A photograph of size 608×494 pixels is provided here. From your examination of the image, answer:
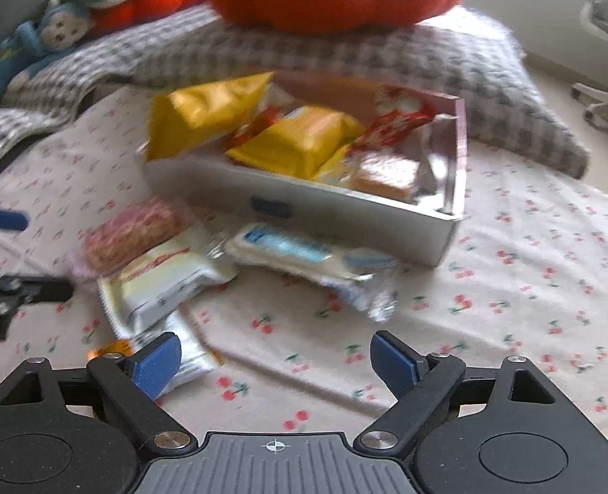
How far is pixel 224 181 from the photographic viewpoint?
24.9 cm

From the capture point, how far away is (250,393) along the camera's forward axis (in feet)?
0.587

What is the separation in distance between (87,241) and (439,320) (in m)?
0.256

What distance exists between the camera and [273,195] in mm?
241

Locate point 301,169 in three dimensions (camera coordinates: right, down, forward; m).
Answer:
(-0.001, -0.057, 0.254)

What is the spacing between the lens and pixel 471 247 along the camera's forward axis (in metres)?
0.249

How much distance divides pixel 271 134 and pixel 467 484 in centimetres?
26.2

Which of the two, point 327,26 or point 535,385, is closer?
point 535,385

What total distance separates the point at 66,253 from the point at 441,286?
301 mm

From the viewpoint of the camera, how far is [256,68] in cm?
38.1

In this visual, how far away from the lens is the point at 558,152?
0.319 metres

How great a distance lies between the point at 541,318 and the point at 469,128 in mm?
233

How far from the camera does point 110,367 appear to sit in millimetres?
79

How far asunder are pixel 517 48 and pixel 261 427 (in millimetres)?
875

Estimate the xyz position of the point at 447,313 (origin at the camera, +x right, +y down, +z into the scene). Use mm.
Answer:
(93, 43, 212)

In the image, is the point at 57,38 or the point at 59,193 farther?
the point at 57,38

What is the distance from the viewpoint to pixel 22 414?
0.162ft

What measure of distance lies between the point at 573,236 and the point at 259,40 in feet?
1.404

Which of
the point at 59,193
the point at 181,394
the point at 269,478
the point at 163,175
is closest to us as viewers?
the point at 269,478

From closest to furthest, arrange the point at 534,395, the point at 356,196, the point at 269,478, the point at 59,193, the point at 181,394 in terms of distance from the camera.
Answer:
the point at 269,478
the point at 534,395
the point at 181,394
the point at 356,196
the point at 59,193

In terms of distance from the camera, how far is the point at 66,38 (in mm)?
492

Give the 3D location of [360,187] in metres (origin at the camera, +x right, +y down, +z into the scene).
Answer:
(0.038, -0.040, 0.236)

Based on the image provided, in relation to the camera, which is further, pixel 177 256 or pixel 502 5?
pixel 502 5
